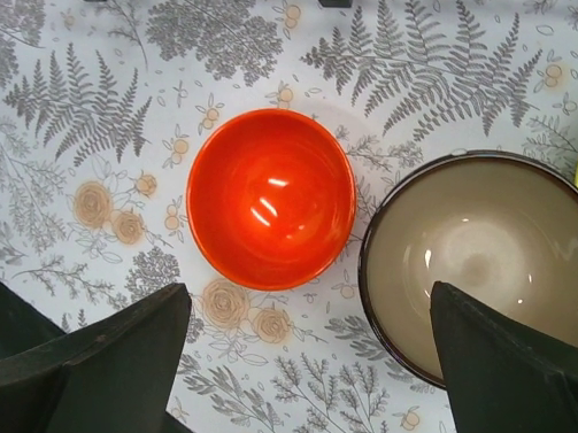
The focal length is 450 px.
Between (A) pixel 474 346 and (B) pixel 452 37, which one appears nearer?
(A) pixel 474 346

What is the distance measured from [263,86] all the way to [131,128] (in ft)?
0.392

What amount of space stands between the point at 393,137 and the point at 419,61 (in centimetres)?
5.3

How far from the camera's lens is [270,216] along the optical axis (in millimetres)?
307

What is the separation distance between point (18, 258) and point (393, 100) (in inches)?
14.07

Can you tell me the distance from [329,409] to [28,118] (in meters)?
0.360

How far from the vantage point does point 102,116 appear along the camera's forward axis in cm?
38.9

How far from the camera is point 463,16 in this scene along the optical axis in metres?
0.293

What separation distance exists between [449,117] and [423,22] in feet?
0.220

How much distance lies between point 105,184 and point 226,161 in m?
0.144

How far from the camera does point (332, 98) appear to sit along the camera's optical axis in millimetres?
323

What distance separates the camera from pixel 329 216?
0.290 metres

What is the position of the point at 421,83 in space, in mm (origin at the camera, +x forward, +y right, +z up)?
(302, 89, 90)

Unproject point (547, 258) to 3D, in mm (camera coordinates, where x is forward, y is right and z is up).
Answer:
(219, 130, -21)

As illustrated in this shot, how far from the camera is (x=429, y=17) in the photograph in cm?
30.1

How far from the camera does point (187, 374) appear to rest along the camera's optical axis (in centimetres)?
36.2

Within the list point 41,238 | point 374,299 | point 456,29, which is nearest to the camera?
point 374,299

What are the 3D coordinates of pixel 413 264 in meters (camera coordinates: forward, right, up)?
(0.243, 0.068, -0.026)

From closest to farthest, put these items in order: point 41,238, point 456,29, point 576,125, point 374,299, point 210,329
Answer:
point 374,299
point 576,125
point 456,29
point 210,329
point 41,238

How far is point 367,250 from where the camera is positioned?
0.217m

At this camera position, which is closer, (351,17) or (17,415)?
(17,415)

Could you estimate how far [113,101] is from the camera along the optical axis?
1.265 ft
